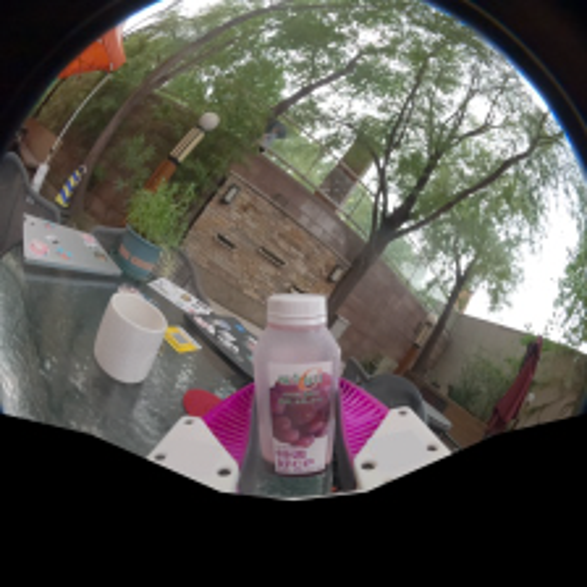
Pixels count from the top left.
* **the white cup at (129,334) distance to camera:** 21 cm
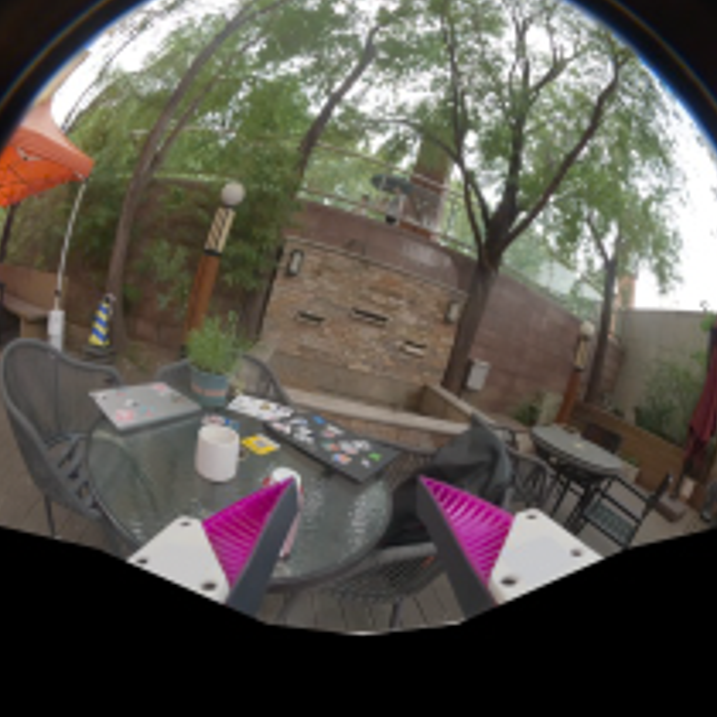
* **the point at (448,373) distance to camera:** 414 cm
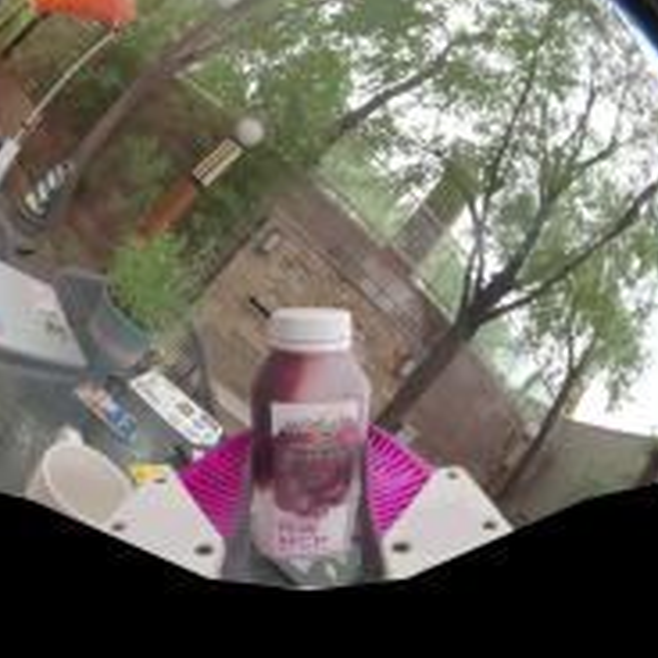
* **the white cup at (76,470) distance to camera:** 17 cm
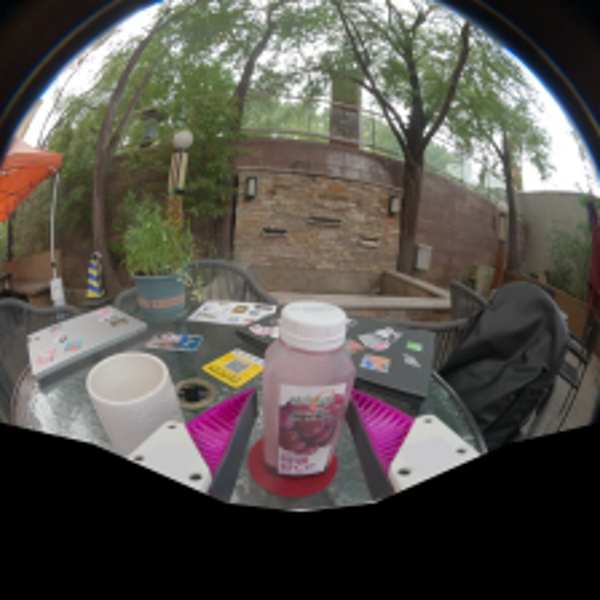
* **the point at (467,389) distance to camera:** 37 cm
